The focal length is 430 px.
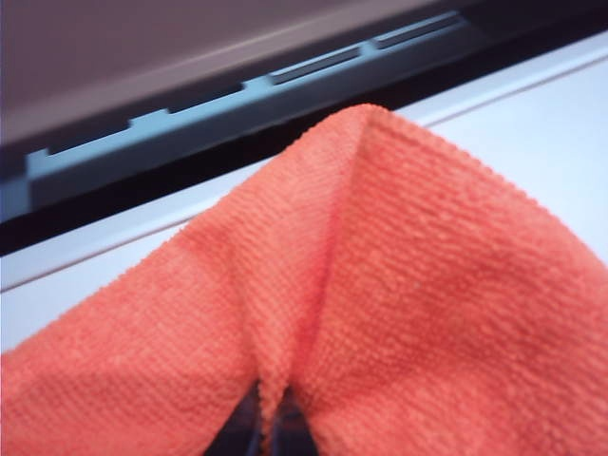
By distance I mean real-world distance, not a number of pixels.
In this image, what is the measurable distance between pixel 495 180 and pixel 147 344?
0.088 m

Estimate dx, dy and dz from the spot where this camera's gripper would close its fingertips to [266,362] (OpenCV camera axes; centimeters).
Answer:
(-0.1, -0.8, 0.1)

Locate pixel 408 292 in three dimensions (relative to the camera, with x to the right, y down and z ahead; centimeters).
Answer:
(2.2, 1.4, 9.8)

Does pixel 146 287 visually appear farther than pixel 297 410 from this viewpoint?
Yes

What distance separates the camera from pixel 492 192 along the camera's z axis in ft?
0.306

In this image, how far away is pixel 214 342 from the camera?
10.4cm

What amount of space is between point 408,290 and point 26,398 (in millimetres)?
92

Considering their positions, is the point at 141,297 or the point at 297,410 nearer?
the point at 297,410

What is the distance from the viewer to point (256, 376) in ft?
0.333

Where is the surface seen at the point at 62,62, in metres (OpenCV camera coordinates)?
(-0.112, -0.075, 0.195)

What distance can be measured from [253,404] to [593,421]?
0.207 ft

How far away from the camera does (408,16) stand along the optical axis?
0.199 meters

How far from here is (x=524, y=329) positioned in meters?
0.087

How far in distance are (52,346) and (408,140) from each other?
0.098 m

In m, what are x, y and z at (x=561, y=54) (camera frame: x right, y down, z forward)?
(0.100, -0.070, 0.173)

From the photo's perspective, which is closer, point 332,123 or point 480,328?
point 480,328

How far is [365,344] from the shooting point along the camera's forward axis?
0.328 feet

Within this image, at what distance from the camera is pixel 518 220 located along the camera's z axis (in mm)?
90

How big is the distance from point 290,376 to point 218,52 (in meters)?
0.157

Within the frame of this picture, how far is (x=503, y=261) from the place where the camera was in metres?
0.090

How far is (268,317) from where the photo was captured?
10.1 cm

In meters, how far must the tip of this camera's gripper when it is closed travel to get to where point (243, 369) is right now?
0.011

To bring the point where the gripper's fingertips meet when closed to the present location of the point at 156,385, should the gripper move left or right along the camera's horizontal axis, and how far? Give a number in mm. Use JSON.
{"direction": "left", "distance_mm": 27}

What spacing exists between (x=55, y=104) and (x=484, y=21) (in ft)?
0.625
